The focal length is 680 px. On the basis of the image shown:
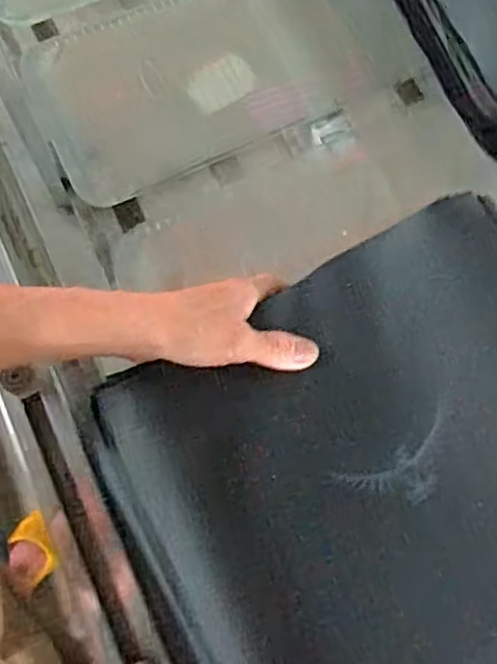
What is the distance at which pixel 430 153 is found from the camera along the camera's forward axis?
61.2 cm

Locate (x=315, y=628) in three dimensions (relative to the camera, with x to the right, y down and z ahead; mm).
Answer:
(46, 194, 506)

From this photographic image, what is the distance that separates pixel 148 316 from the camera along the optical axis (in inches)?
16.68

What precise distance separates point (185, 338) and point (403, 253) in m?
0.18

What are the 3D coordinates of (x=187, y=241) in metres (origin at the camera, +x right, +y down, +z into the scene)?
(-0.054, -0.085, 0.593)

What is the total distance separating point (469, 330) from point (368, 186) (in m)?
0.19

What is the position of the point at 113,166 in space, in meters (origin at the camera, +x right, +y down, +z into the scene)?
(-0.122, -0.154, 0.593)

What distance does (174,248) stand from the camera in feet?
1.96

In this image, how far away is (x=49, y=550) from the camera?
113.3cm

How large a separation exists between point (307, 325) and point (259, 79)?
0.944 ft

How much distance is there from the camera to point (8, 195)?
23.68 inches

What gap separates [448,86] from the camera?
613mm

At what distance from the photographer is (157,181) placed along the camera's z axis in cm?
60.6

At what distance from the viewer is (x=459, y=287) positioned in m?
0.49

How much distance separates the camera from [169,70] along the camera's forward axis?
24.42 inches

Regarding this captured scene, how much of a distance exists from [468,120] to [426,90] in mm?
56
